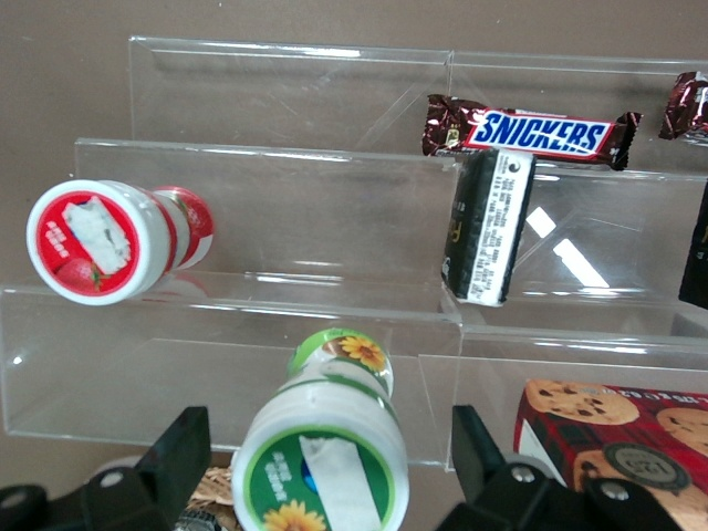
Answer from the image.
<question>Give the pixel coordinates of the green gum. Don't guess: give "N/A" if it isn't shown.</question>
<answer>(326,449)</answer>
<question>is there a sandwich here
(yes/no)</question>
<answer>No.</answer>
